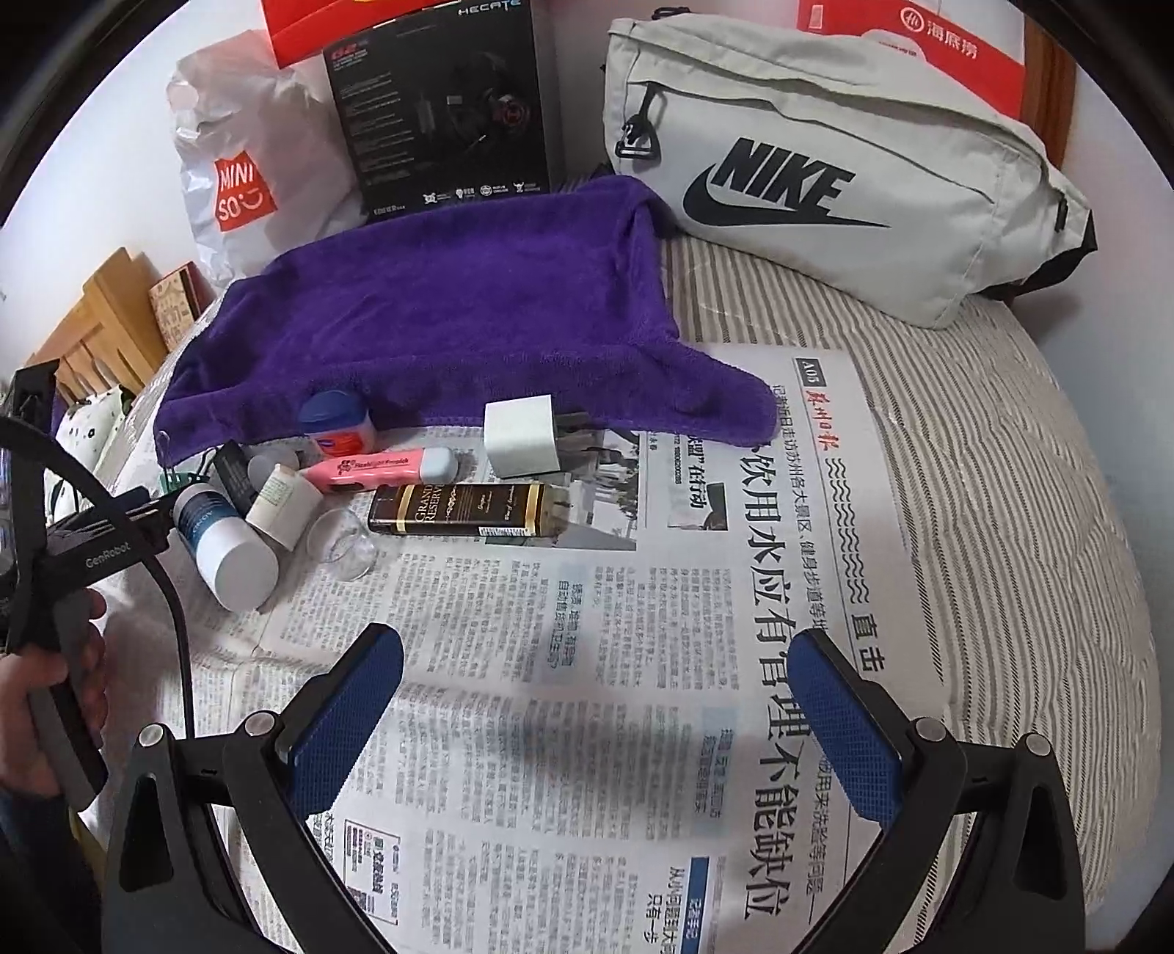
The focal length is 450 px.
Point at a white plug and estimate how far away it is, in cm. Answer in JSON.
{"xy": [519, 434], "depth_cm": 17.6}
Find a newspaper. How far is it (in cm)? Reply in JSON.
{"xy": [660, 624], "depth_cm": 15.4}
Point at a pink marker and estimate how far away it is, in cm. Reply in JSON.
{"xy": [382, 466], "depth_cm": 18.9}
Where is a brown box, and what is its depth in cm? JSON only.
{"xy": [465, 507], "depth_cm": 17.6}
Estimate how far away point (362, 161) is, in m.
0.325
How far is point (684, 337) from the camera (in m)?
0.239
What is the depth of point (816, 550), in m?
0.164
